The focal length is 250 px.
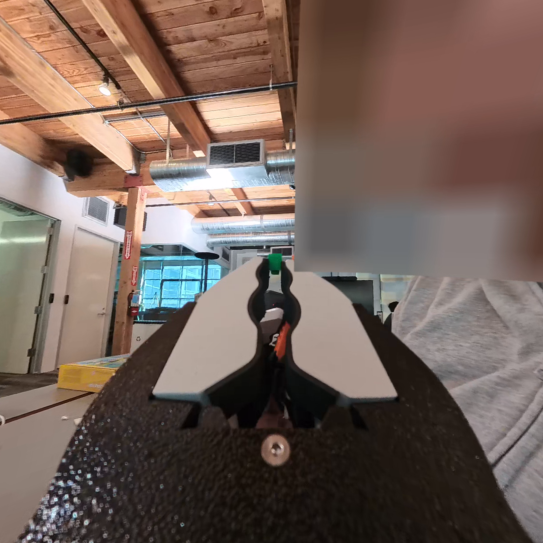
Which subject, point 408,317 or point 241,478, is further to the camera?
point 408,317

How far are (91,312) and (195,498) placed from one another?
5691 millimetres

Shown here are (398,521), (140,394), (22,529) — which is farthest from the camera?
(22,529)

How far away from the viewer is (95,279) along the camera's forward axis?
4.671 m

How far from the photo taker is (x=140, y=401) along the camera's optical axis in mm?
61

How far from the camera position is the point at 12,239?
12.882ft

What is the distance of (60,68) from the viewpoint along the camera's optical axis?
2677 mm

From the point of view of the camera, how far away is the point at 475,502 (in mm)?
44

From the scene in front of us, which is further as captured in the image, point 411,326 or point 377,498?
point 411,326

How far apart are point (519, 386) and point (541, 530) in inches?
2.86

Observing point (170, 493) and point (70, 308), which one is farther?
point (70, 308)

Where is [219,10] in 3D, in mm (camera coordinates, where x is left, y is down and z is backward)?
(434, -2189, -2147)

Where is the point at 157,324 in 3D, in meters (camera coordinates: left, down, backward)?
(2.116, 0.998, -4.542)

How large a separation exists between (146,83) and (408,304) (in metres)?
3.087

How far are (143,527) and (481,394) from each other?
219 mm

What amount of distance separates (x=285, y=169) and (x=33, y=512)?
3074mm

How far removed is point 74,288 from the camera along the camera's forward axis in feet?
13.985

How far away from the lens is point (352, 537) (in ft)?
0.124

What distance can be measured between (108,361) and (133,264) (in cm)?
348.1

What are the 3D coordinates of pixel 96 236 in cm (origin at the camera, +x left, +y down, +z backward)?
(333.0, -65.7, -471.1)

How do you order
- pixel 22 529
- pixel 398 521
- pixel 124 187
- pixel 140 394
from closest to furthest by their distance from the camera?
pixel 398 521 → pixel 140 394 → pixel 22 529 → pixel 124 187

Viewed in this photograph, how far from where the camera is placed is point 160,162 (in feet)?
10.291

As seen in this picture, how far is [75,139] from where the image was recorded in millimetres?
3703
